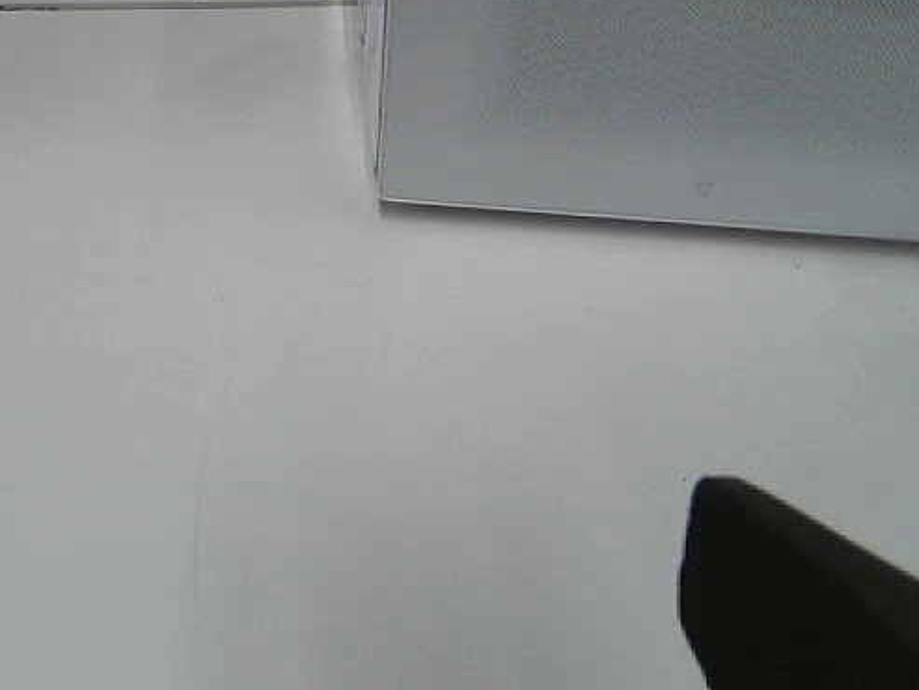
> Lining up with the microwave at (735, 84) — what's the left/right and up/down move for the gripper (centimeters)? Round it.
right: 22 / up: 3
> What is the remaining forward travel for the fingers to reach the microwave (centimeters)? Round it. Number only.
39
